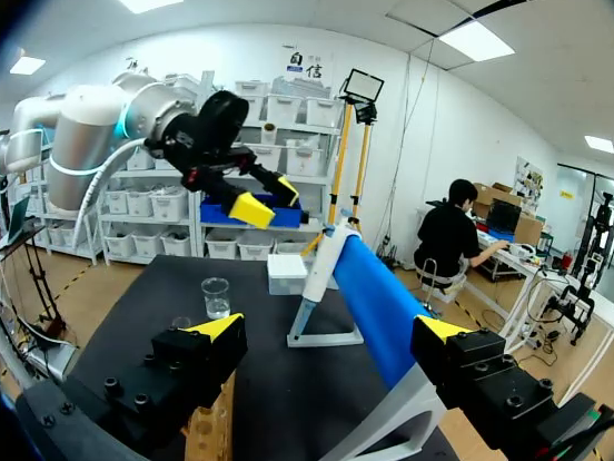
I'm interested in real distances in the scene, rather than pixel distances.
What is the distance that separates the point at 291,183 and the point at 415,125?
1.587 meters

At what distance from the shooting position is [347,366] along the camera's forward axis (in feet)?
1.309

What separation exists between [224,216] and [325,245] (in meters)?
1.650

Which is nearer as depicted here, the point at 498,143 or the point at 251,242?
the point at 251,242

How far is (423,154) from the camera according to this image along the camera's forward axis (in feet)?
8.072

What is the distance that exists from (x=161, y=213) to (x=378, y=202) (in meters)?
2.211

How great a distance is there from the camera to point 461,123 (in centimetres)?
237.4

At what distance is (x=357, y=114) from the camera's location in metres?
1.969

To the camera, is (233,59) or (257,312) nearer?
(257,312)

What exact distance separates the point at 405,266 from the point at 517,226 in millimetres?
1561

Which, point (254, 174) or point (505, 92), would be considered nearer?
point (254, 174)

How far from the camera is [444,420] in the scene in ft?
2.409

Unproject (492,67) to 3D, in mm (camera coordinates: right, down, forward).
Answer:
(2022, -1901, 1528)

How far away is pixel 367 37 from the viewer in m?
1.889

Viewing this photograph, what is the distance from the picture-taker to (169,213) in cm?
171.5

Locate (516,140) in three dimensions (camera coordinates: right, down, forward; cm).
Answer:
(344.0, -155.6, 252.3)

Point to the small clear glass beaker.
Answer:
(216, 296)

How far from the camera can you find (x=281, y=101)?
167.9 centimetres
